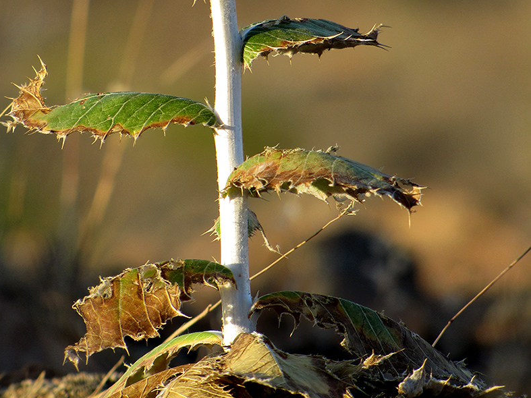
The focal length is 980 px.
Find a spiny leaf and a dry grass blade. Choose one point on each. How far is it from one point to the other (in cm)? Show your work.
Spiny leaf: at (388, 365), depth ≈ 30.5 cm
Dry grass blade: at (256, 274), depth ≈ 32.6 cm
Offset across the image ≈ 4.7 cm
Depth offset = 32.6 - 30.5 = 2.1 cm
Distance = √(offset across the image² + depth offset²) = √(4.7² + 2.1²) = 5.1 cm
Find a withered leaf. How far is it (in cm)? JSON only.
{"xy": [320, 177], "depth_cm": 26.8}
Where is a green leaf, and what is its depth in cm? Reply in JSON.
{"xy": [364, 332], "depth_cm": 30.7}
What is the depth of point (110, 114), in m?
0.300
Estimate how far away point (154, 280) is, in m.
0.292
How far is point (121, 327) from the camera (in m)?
0.295
